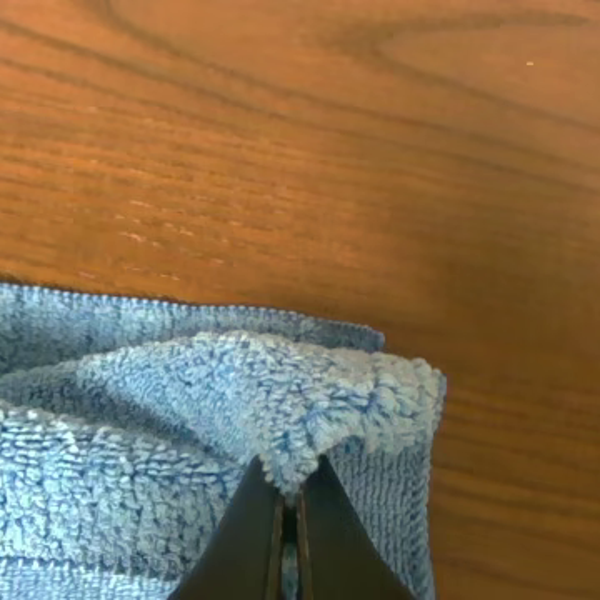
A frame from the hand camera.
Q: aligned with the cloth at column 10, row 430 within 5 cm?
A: Nope.
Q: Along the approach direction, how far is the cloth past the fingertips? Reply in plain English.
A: 3.2 cm in the pointing direction.
